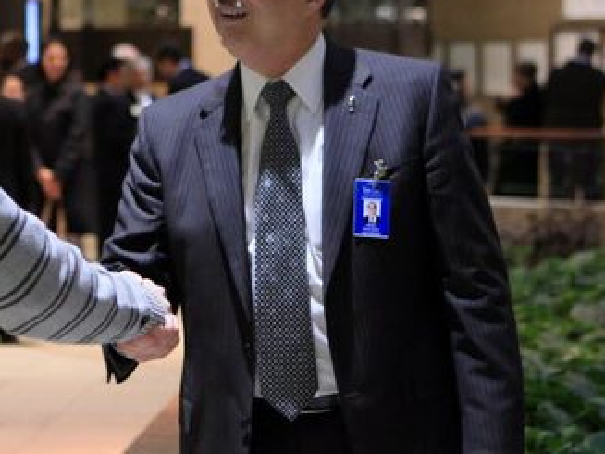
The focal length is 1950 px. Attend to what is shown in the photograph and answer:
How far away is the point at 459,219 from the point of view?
122 inches

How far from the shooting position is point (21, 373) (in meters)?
11.1

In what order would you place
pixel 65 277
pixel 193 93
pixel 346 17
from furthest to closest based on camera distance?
pixel 346 17, pixel 193 93, pixel 65 277

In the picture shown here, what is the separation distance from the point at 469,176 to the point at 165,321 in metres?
0.54

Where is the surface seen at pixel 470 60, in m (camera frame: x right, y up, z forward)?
(2.25, 2.23, 26.08)

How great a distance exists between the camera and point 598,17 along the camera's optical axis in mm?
24241

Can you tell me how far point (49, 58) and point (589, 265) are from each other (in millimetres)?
4390

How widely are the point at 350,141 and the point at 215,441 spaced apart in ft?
1.71

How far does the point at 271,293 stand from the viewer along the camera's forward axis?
122 inches

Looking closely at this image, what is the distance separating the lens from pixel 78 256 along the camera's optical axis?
2.83 meters

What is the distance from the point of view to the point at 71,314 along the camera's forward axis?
2.82 m

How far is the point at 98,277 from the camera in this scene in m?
2.88

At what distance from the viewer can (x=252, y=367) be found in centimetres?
310

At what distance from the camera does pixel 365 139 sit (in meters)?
3.11

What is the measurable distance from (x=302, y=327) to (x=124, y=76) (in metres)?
10.8

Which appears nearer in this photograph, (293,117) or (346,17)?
(293,117)

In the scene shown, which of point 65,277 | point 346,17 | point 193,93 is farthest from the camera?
point 346,17

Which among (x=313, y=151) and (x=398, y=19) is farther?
(x=398, y=19)

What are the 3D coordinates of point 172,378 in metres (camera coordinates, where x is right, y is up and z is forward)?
(-0.71, -0.83, 10.73)

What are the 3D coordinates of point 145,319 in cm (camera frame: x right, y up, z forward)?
(-24, -14, 296)

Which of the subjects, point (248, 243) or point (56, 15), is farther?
point (56, 15)

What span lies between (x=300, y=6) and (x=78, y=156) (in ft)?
34.6

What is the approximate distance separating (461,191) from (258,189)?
0.33 metres
